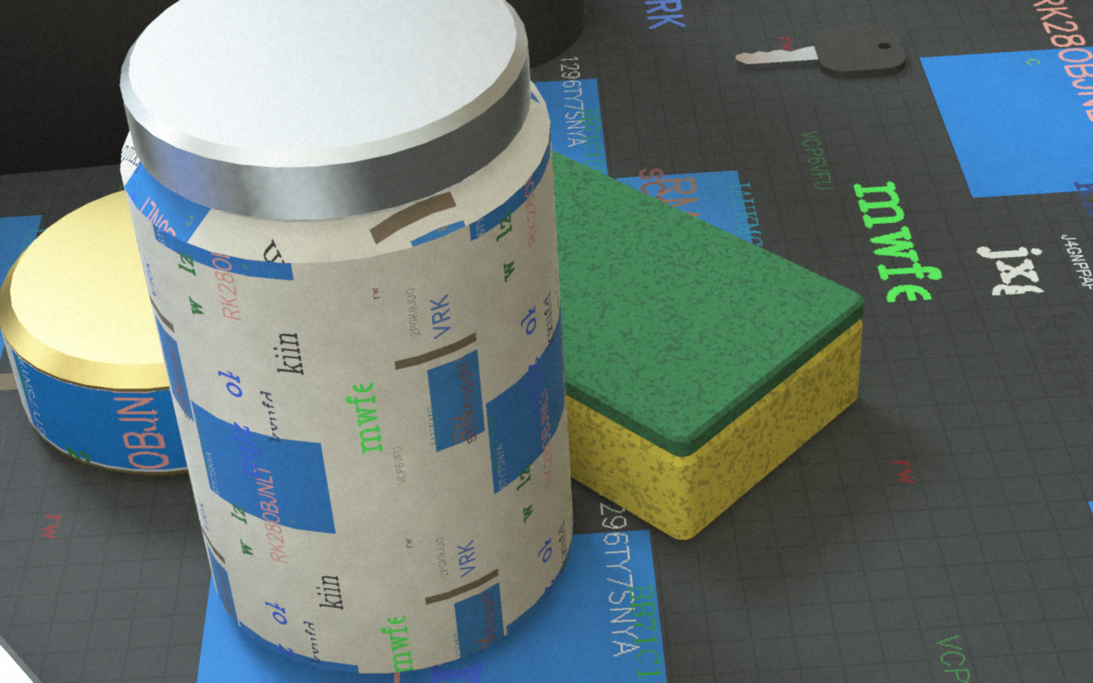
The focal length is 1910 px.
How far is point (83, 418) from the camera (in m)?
0.452
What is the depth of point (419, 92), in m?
0.341
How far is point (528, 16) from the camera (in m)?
0.594
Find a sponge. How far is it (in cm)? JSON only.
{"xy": [688, 353], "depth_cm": 44.0}
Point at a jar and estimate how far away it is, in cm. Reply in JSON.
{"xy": [358, 316], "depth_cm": 34.4}
